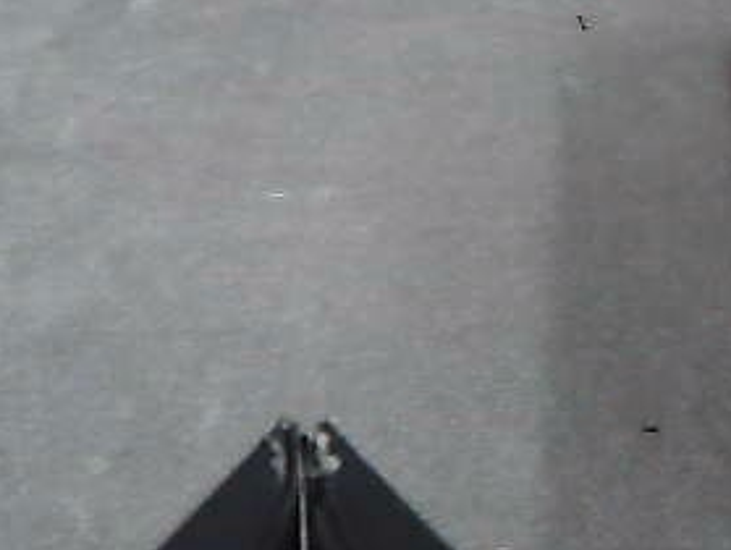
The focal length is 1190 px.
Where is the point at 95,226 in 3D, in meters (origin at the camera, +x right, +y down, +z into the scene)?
(-0.094, -0.017, 0.410)

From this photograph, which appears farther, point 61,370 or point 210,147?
point 210,147

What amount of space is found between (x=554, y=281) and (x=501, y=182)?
5.9 centimetres

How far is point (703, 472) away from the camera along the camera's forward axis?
288 mm

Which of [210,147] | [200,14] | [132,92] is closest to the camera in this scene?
[210,147]

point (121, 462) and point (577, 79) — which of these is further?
point (577, 79)

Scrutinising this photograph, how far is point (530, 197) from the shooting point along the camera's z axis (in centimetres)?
39.4

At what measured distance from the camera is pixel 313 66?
1.624 feet

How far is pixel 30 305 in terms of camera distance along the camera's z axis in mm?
375

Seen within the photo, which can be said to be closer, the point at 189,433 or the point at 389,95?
the point at 189,433

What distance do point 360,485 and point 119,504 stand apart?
200 millimetres

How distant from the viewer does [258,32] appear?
1.741 ft

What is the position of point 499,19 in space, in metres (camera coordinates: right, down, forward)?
(0.058, -0.111, 0.513)

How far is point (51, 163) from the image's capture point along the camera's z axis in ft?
1.478

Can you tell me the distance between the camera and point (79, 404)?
1.089 ft

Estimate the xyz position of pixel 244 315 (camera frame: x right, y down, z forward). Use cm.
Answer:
(-3.6, 1.2, 35.7)

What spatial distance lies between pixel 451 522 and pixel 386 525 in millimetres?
183

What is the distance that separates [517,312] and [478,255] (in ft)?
0.104

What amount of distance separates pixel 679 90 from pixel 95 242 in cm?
21.8

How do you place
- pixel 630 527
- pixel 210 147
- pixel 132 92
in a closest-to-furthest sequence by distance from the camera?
1. pixel 630 527
2. pixel 210 147
3. pixel 132 92

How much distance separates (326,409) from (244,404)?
2.3cm

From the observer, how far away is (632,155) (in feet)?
1.339

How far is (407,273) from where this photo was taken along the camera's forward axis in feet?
1.202
